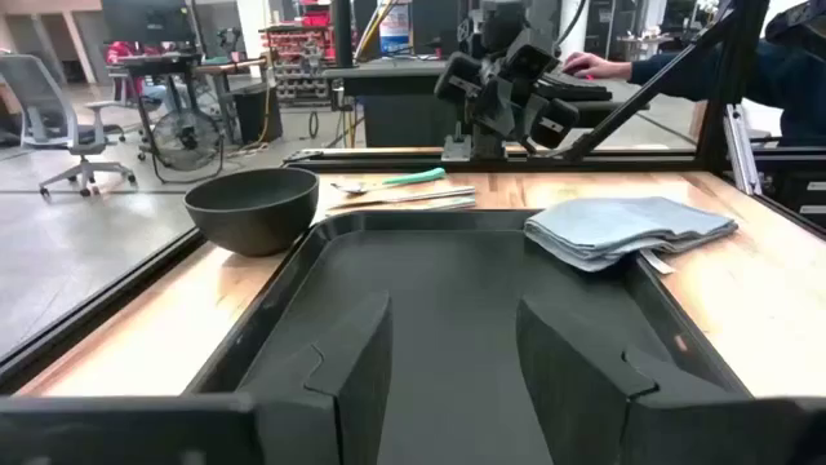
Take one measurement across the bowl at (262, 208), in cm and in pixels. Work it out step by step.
Real span ≈ 13.0 cm
Edge pixels: (193, 220), (315, 206)
Span in pixels = √((315 - 193)² + (220 - 206)²) = 123 px
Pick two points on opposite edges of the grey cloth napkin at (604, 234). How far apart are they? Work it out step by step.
Real span ≈ 22.8 cm
Edge pixels: (525, 234), (727, 234)
Span in pixels = 727 - 525 = 202 px
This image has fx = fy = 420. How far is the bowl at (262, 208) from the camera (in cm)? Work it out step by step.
Depth = focal length × real span / span in pixels = 420 × 13.0 / 123 = 44.4 cm
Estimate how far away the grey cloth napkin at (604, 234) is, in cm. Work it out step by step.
Depth = focal length × real span / span in pixels = 420 × 22.8 / 202 = 47.4 cm
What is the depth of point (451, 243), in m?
0.507
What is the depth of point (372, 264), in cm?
47.1
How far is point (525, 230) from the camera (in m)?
0.500
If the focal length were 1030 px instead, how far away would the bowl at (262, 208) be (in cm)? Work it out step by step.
Depth = focal length × real span / span in pixels = 1030 × 13.0 / 123 = 108.9 cm
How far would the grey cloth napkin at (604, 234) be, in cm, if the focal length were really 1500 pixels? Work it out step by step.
Depth = focal length × real span / span in pixels = 1500 × 22.8 / 202 = 169.3 cm
